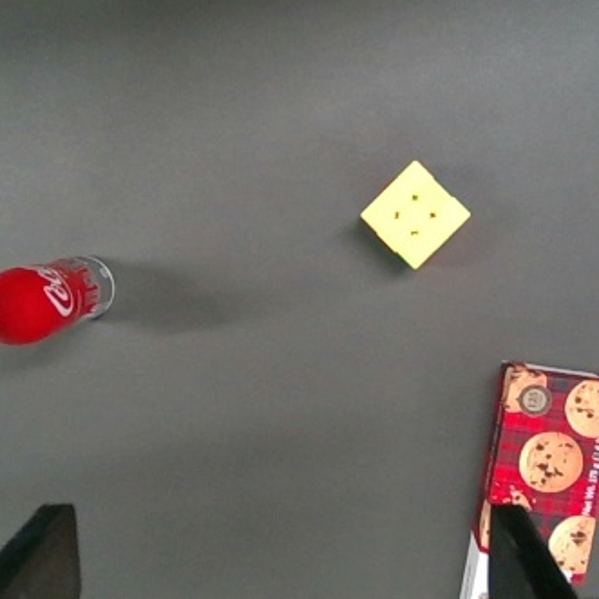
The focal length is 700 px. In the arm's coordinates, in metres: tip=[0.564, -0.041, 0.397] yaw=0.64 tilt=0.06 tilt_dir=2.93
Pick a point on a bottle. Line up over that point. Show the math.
Bottle: at (24, 304)
Going straight down, the gripper lands at: (331, 301)
Error right in the image ~ -0.190 m
Error up in the image ~ 0.016 m
Image right, in the arm's axes = (cos(yaw), sin(yaw)) = (cos(0.64), sin(0.64)) = (0.802, 0.597)
Image up, in the arm's axes = (-sin(yaw), cos(yaw)) = (-0.597, 0.802)
Move = error right * image right + error up * image up = -0.190 * (0.802, 0.597) + 0.016 * (-0.597, 0.802) = (-0.162, -0.101) m
Goal = tip + move = (0.564, -0.041) + (-0.162, -0.101) = (0.402, -0.142) m
Length of the move = sqrt((-0.162)**2 + (-0.101)**2) = 0.191 m
Lined up before moving (within 0.02 m)? 0.191 >= 0.02, so no
